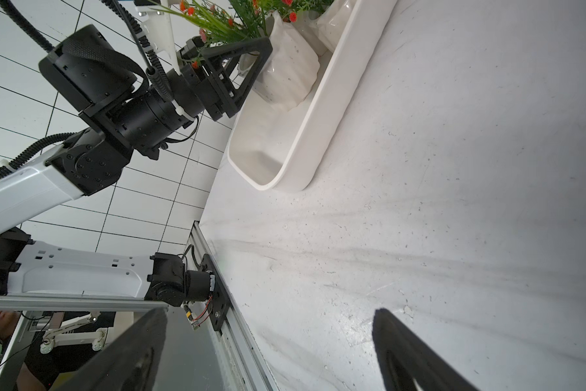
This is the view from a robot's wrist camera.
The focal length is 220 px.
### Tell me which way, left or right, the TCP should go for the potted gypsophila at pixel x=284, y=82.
right

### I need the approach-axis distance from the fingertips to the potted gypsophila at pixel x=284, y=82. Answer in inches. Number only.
10.1

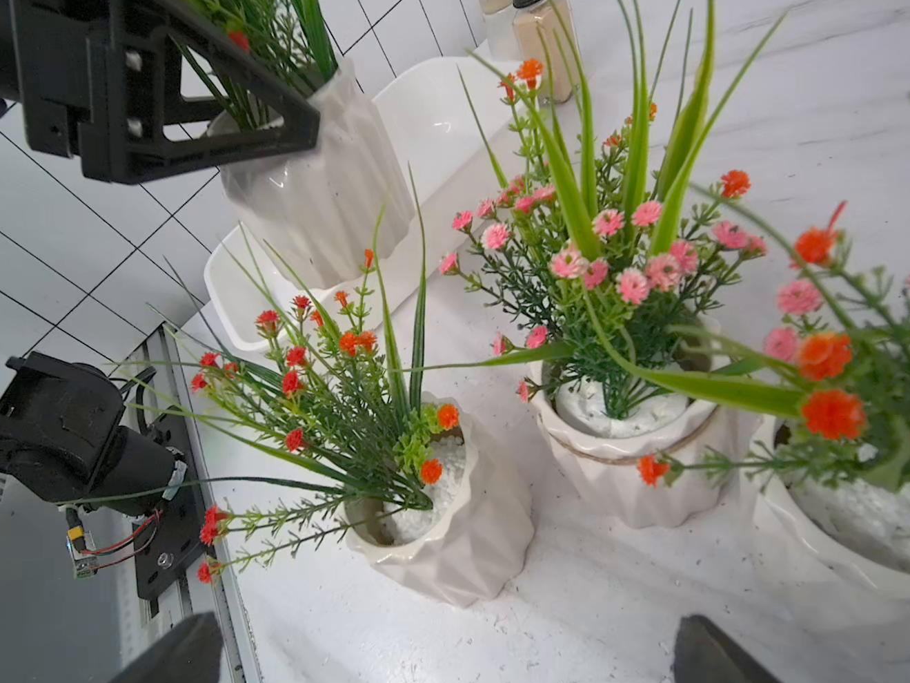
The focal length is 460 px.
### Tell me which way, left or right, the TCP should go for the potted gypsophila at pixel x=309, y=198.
left

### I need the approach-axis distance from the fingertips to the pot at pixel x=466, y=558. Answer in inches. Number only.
3.9

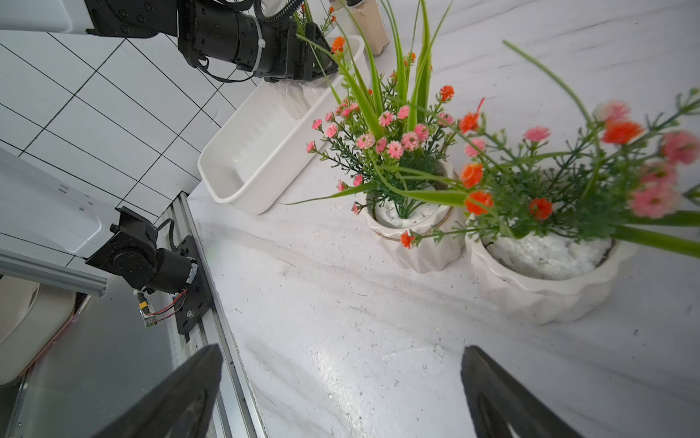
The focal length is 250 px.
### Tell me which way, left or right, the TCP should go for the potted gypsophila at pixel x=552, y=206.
right

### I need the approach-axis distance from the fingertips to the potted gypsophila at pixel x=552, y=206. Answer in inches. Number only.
1.9

